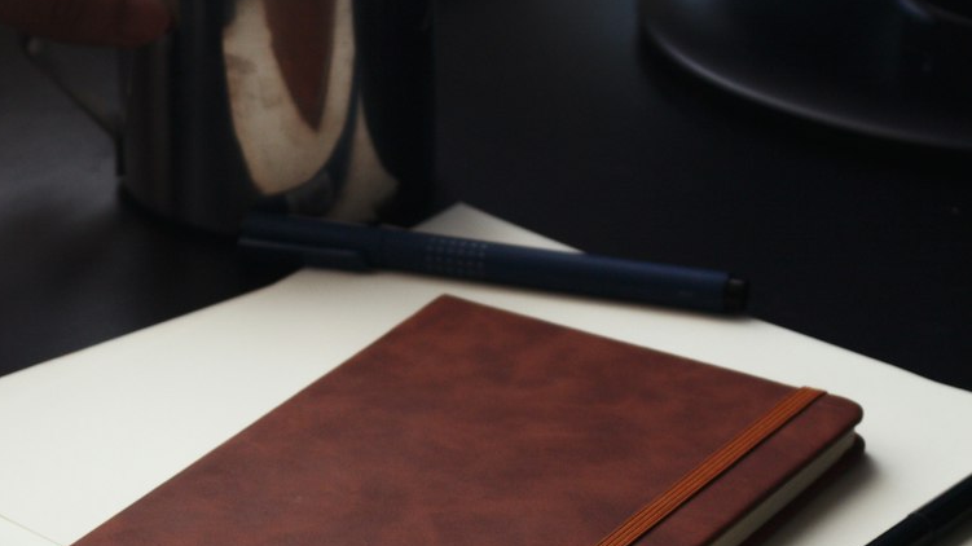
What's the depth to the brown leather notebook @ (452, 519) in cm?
63.6
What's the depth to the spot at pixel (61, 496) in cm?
66.1
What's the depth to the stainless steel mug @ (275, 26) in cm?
73.7
